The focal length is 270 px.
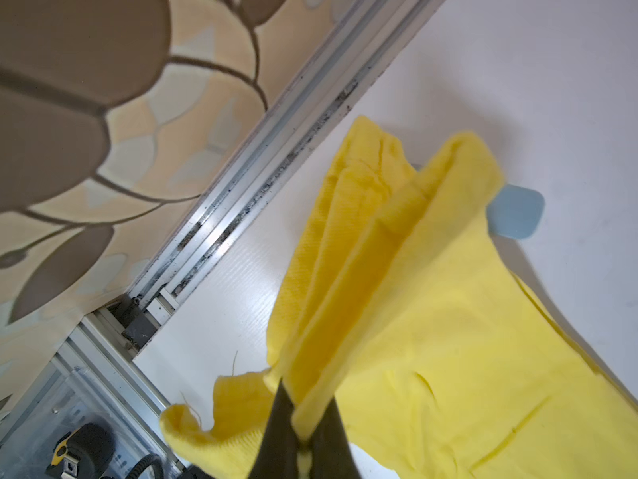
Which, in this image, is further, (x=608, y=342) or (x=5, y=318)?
(x=608, y=342)

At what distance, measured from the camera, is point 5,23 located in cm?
9.0

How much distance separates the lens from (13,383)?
11.64 inches

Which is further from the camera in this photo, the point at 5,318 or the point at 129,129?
the point at 5,318

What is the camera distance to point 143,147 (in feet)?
0.62

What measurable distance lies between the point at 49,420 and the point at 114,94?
0.44 m

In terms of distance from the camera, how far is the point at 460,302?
0.766ft

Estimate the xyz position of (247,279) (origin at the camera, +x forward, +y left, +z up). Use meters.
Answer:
(0.286, 0.078, -0.040)

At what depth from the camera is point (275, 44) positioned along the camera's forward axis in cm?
22.5

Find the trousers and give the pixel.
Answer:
[400,291]

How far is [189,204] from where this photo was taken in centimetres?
31.3

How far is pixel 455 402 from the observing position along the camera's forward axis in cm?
26.4

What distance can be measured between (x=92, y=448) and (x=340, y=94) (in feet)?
1.55

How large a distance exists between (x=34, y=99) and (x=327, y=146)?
0.20m

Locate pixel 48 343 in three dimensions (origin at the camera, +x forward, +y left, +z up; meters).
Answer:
(0.292, 0.313, -0.113)

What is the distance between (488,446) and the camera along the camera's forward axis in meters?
0.27

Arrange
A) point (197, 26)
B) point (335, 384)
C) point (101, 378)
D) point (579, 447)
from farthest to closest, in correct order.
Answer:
point (101, 378)
point (579, 447)
point (197, 26)
point (335, 384)

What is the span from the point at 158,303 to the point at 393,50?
1.201 feet
